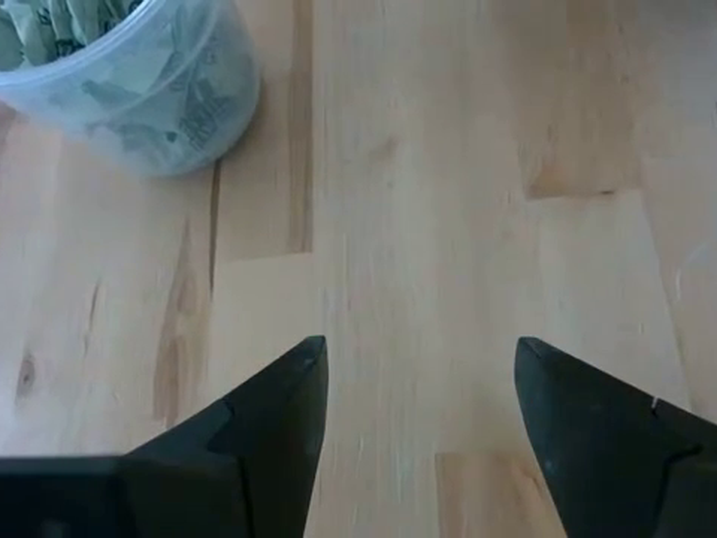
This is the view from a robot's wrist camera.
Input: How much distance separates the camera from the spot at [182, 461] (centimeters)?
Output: Approximately 5.7 centimeters.
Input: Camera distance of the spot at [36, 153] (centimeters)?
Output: 24.9 centimeters or so.
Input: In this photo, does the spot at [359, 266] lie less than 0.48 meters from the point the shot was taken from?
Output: yes
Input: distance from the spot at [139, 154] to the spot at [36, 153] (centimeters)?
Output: Close to 9.2 centimeters.
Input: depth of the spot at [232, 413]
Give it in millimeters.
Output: Somewhere near 70 millimeters.
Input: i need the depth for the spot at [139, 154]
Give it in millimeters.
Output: Depth: 196 millimeters.
